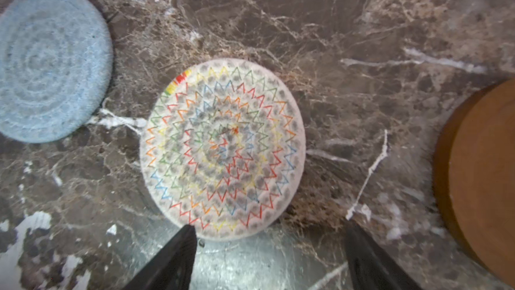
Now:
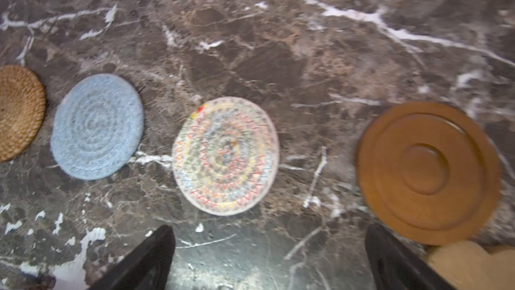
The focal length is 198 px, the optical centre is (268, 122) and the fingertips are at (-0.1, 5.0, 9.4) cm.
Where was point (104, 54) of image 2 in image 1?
out of view
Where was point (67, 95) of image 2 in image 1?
[2, 16]
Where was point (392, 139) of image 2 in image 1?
[507, 131]
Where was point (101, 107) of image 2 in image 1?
[50, 38]
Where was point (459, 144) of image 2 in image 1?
out of view
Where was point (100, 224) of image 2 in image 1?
[44, 207]
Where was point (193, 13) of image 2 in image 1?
out of view
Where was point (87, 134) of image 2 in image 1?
[28, 75]
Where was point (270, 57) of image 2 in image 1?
out of view
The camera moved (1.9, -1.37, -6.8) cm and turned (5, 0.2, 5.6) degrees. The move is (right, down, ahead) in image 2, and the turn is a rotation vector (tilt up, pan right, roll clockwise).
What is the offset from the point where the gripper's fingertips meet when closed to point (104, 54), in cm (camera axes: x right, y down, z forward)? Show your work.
In image 1: out of view, so can't triangulate
Estimated depth ≈ 23.0 cm
Right of the camera ≈ -19.2 cm
Down from the camera ≈ -7.5 cm
From the fingertips = (right, down, depth) - fingertips = (-19.2, -7.5, 23.0) - (-0.1, 5.0, 9.4) = (-19.1, -12.5, 13.6) cm
Between the fingers? no
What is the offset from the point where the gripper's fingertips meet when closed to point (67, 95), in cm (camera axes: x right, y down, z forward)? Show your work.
In image 1: (2, 16)
Lens distortion: small
With the camera's turn undone = (2, 16) rotated by (-5, -0.2, -5.6) degrees = (2, 62)
Shift in x = 2 - 67 = -65 px
Pixels from centre = 2 - 268 = -266 px
Depth = (focal length * move right - pixels from centre * move ahead) / shift = (198 * 1.9 - (-266) * (-6.8)) / (-65) = (376.2 - 1808.8) / (-65) = -1432.6 / (-65) = 22.0 cm
Right of the camera ≈ -22.5 cm
Down from the camera ≈ -2.8 cm
From the fingertips = (right, down, depth) - fingertips = (-22.5, -2.8, 22.0) - (-0.1, 5.0, 9.4) = (-22.4, -7.8, 12.6) cm
Between the fingers? no
